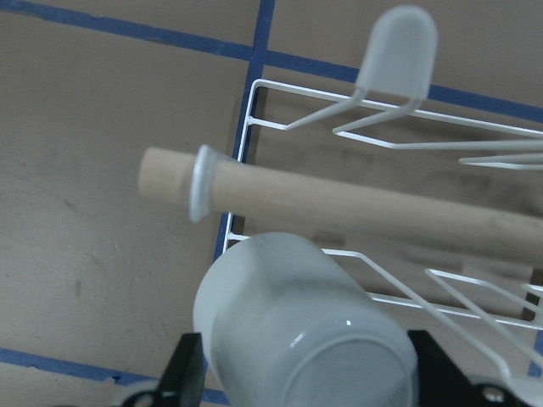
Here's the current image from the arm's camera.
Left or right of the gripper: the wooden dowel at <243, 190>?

Left.

